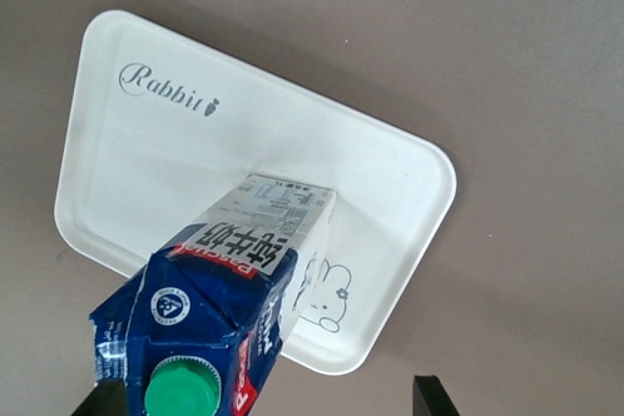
[INFO] side shift to align with the carton near column 218, row 321 (cm): left: 2.5
[INFO] side shift to align with the tray near column 188, row 145 (cm): left: 7.9
[INFO] the tray near column 188, row 145 depth from viewpoint (cm): 39.1
